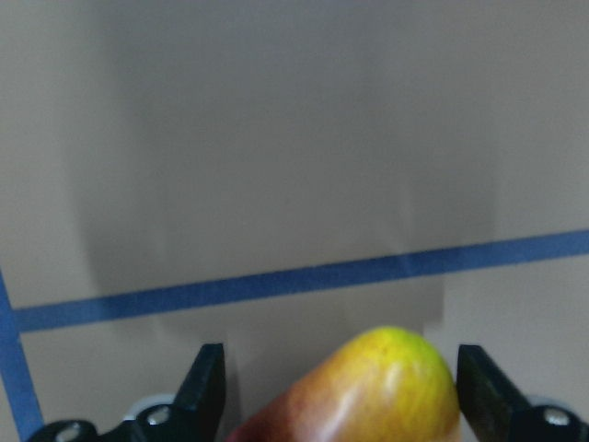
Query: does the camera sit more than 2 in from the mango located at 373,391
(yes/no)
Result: yes
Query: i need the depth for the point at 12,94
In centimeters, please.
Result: about 14.6 cm
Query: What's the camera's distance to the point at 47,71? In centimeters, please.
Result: about 14.5 cm
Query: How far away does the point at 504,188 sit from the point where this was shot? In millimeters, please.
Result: about 167 mm
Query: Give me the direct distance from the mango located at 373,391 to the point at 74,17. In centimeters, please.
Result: about 15.3 cm
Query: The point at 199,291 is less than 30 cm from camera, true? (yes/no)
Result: yes
